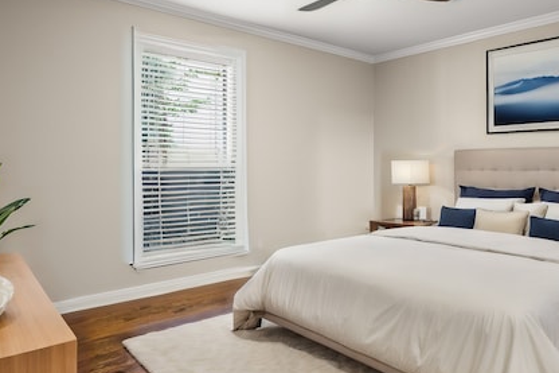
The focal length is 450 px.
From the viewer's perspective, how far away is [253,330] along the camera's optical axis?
320 cm

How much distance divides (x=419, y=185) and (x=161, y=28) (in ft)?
10.7

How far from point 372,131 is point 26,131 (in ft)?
12.9

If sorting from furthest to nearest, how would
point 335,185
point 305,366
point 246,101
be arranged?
1. point 335,185
2. point 246,101
3. point 305,366

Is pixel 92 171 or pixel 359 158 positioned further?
pixel 359 158

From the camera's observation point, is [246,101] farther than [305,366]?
Yes

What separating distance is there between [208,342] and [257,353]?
0.38 meters

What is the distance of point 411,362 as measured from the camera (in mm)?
2096

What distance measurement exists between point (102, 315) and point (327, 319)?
1.92 m

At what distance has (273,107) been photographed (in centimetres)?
482

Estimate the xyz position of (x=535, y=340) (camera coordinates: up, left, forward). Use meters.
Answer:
(-0.63, -1.06, 1.78)

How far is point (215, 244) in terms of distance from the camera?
449 centimetres

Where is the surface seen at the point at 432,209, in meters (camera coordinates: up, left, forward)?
(-0.27, -1.79, 5.11)

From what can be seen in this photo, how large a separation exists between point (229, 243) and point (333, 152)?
1.73 m

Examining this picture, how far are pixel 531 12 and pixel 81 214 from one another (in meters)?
4.36

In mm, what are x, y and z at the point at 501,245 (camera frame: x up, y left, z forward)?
(-402, -1518, 2948)

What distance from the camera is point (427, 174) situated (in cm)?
501

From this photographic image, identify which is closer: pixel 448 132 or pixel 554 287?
pixel 554 287

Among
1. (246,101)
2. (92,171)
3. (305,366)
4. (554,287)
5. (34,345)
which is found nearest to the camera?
(34,345)

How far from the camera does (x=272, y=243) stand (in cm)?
487

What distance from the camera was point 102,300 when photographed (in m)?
3.81

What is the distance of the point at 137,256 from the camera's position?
3.96 m
